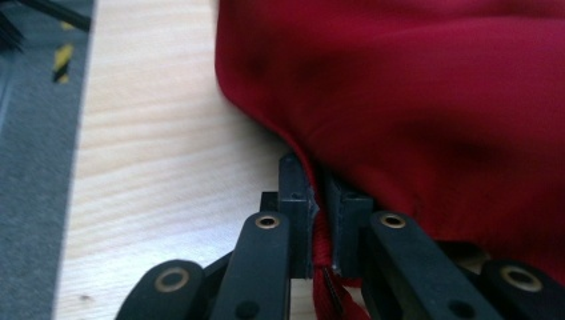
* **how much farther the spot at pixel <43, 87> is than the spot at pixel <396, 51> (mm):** 1037
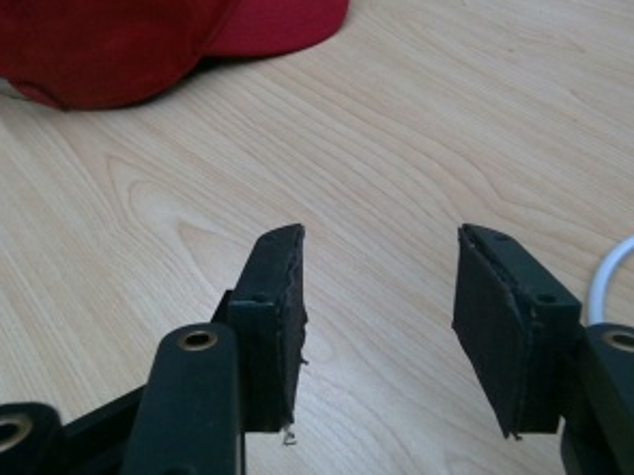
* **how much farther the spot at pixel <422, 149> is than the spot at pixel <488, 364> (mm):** 168
